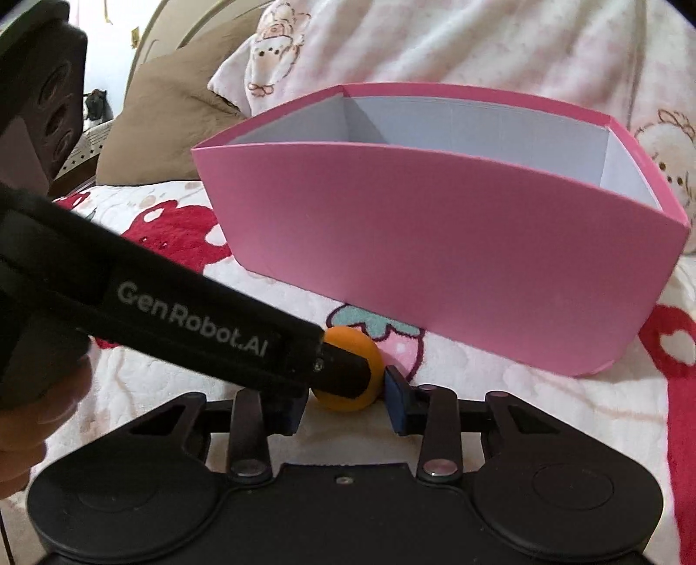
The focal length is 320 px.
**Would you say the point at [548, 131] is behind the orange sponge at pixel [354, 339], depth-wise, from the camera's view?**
yes

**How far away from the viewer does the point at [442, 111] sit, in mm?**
roughly 264 mm

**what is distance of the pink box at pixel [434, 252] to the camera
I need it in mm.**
roughly 145 mm

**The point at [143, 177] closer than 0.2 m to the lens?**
no

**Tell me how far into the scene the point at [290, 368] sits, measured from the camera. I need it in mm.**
roughly 80 mm

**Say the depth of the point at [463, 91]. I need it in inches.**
roughly 9.4 in

